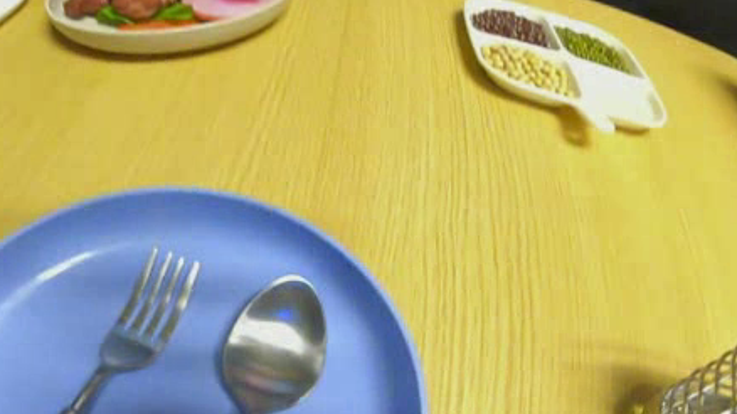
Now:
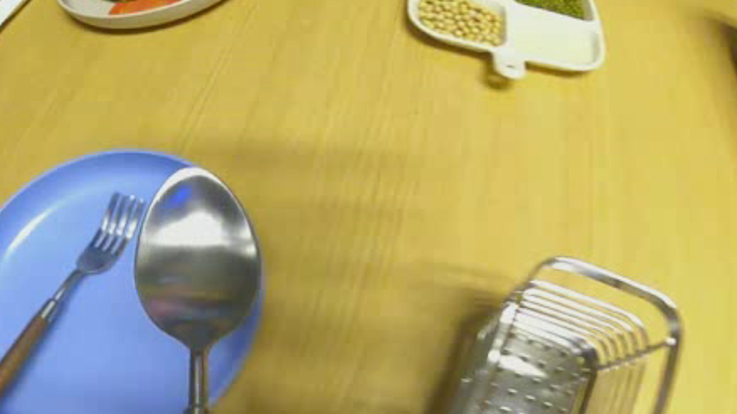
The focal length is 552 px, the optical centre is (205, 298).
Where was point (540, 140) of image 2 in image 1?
[633, 196]
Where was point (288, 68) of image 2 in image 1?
[353, 106]
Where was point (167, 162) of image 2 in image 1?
[235, 204]
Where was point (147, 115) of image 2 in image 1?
[180, 149]
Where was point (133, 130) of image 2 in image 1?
[166, 168]
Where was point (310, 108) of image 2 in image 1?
[393, 152]
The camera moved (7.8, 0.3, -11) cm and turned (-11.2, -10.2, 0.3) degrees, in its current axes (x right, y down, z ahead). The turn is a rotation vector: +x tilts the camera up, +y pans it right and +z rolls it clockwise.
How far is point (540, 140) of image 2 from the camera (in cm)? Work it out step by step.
In image 1: (633, 196)
Lens distortion: too large to triangulate
Estimated depth: about 29.3 cm
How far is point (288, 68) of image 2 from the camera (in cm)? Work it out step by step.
In image 1: (353, 106)
Lens distortion: too large to triangulate
Estimated depth: about 36.1 cm
